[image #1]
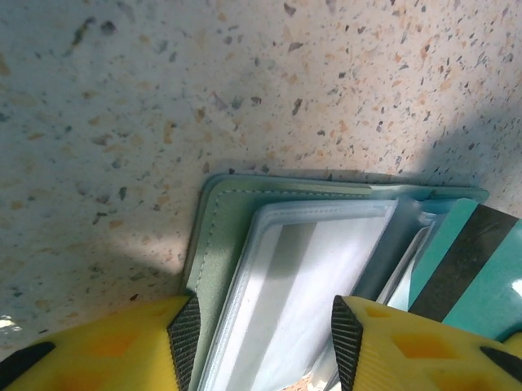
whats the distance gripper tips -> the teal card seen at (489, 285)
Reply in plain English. Distance is 3.3 inches.
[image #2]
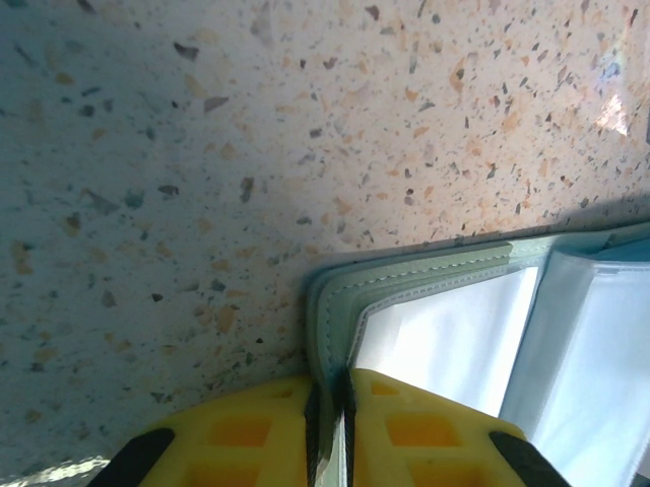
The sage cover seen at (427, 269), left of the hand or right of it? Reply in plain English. For the sage cover seen at (427, 269), it's right.
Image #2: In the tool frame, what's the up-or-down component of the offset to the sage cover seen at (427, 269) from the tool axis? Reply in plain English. A correction of 1.0 inches up.
